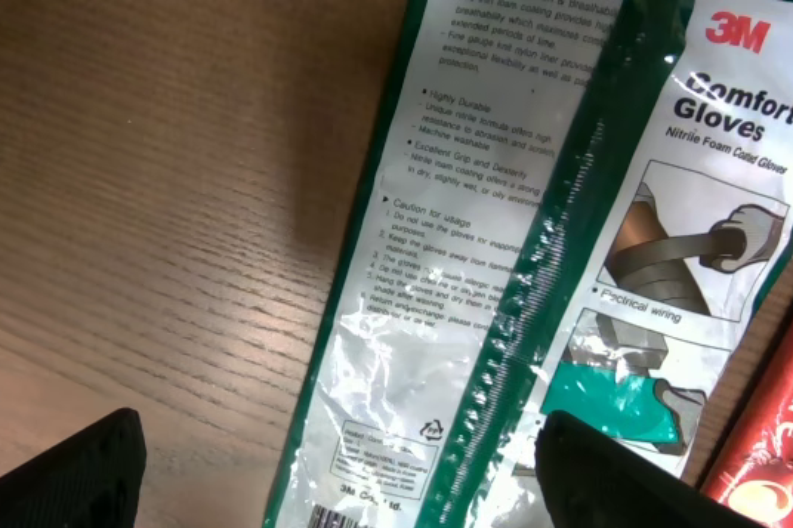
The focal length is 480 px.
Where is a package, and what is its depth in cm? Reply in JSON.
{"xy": [531, 302], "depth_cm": 15.4}
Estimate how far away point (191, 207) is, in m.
0.17
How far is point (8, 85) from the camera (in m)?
0.16
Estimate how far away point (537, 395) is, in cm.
15.9
